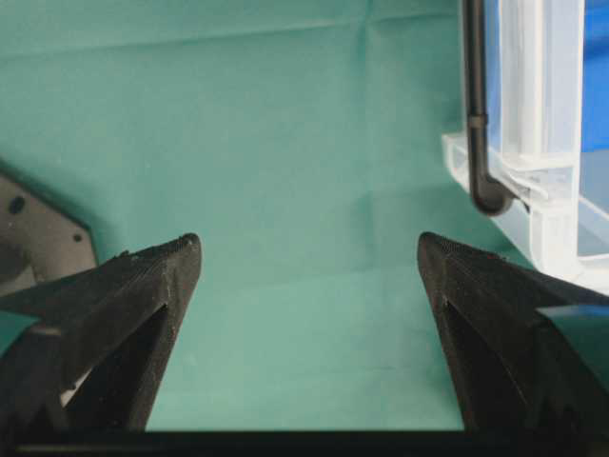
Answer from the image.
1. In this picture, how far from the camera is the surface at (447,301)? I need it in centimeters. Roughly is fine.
Approximately 14 cm.
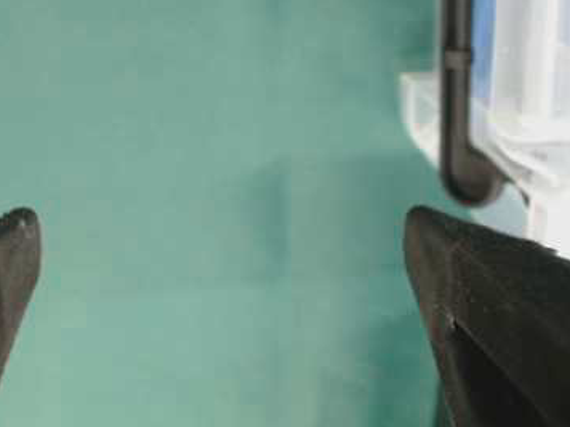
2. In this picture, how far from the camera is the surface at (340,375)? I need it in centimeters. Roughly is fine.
Approximately 46 cm.
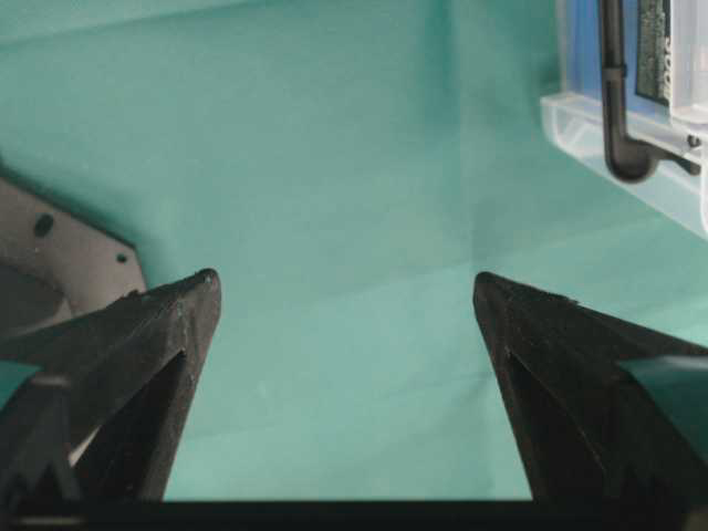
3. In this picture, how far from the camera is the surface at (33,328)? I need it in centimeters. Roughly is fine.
Approximately 36 cm.
